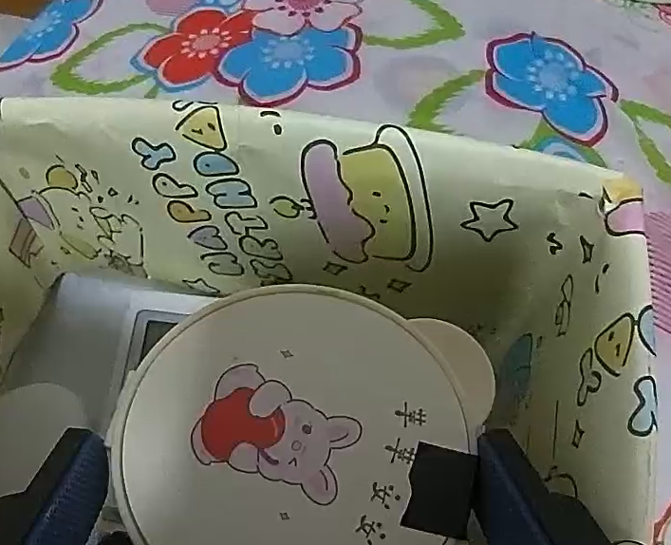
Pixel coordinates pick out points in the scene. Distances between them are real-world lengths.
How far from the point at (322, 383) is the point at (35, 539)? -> 63 mm
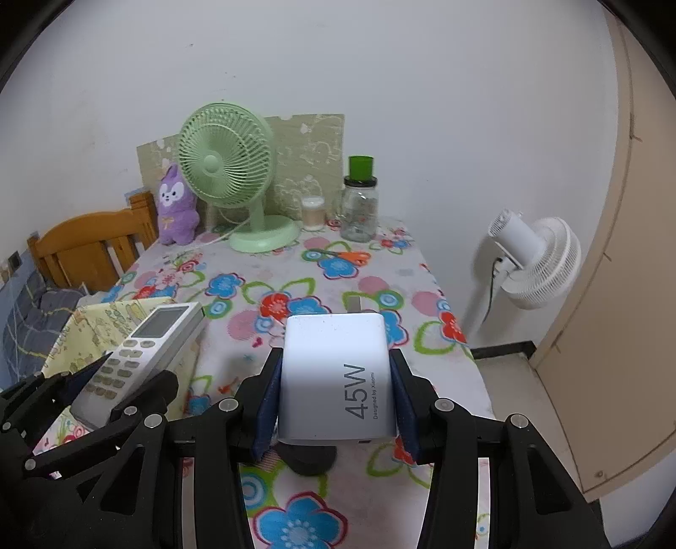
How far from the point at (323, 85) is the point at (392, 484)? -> 722 mm
